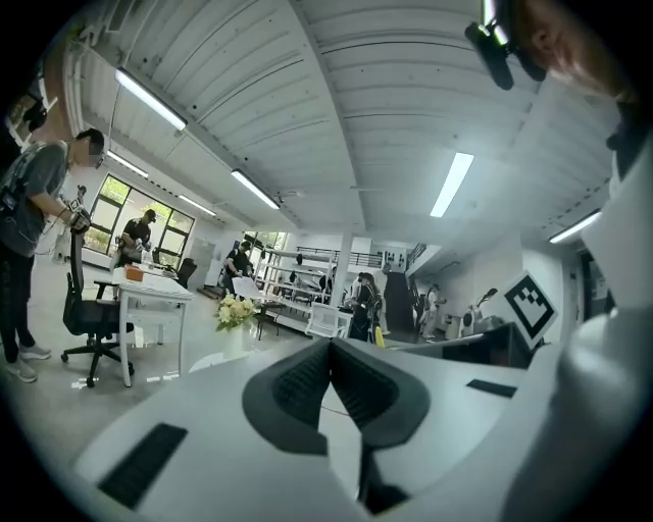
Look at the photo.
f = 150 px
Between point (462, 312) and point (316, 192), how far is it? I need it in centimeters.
488.4 centimeters.
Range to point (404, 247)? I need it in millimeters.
5388 millimeters.
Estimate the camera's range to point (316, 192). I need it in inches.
109.5 inches.
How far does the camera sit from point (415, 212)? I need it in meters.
2.759 meters.
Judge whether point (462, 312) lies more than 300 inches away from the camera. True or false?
False.
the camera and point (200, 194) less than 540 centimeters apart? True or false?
True.
